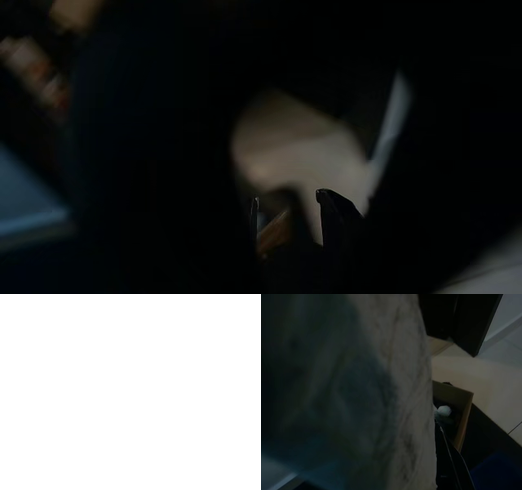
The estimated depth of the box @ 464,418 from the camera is 65.3 cm.
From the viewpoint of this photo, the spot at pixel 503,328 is 90.2 cm away.
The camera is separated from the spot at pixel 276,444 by 6.2 cm.
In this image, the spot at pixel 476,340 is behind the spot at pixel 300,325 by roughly 83.1 cm.
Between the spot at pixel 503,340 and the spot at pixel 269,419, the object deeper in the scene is the spot at pixel 503,340.
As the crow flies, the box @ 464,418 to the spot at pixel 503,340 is 56.7 cm.
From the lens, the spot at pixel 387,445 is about 6.8 cm away.
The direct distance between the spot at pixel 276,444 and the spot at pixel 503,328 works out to 106.6 cm.
